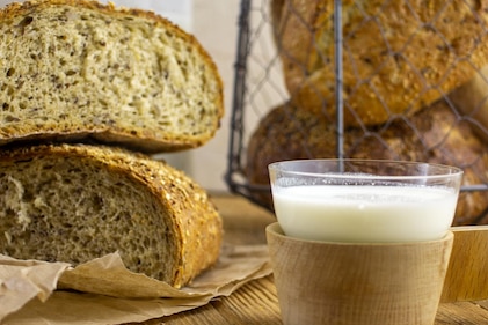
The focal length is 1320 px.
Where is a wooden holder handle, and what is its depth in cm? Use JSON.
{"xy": [474, 263], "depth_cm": 63.1}
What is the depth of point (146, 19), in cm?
73.2
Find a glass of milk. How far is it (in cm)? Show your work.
Pixel: (364, 200)
Edge pixels: (274, 198), (457, 200)
Size in pixels = sqrt((457 - 274)**2 + (200 - 198)**2) = 183 px
Actual size ~ 8.4 cm
Distance from the camera = focal length * actual size / size in pixels = 1320 * 8.4 / 183 = 60.6 cm
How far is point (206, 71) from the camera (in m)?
0.76
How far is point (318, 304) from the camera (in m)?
0.60
